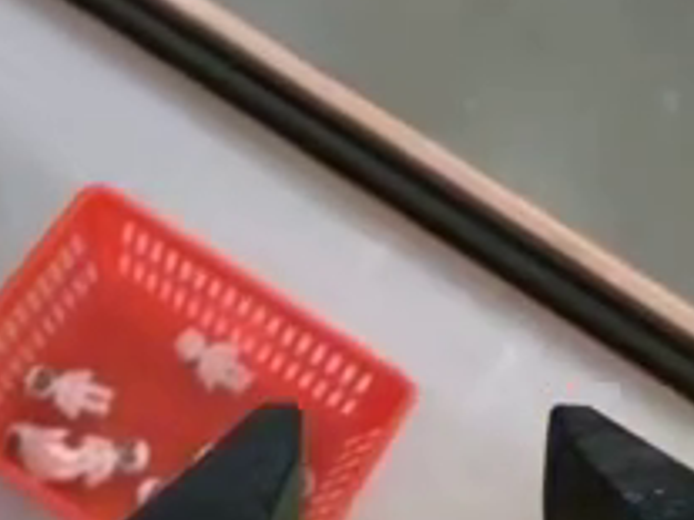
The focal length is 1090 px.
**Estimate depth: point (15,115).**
about 50.0 centimetres

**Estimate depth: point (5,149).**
about 49.3 centimetres

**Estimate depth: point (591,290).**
about 49.9 centimetres

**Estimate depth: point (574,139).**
about 155.4 centimetres

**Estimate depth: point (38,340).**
about 44.3 centimetres

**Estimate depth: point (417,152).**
about 51.2 centimetres

